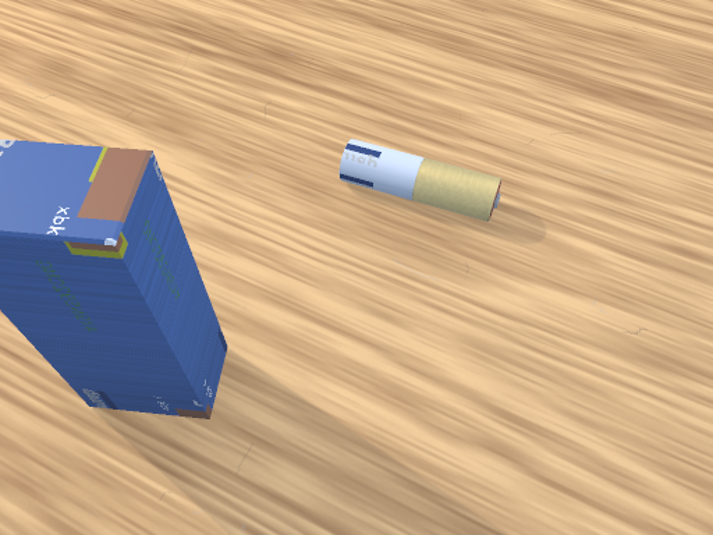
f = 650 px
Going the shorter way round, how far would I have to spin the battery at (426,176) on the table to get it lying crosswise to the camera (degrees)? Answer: About 21°.
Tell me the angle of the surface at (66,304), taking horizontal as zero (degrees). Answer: About 90°.
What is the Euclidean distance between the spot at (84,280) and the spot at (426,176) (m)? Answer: About 0.148m.
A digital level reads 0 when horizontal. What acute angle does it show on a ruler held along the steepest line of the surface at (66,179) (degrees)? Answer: About 0°.
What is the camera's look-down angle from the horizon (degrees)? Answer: About 56°.
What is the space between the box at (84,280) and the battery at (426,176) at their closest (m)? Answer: About 0.086m.
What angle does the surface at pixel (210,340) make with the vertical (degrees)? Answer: About 0°.
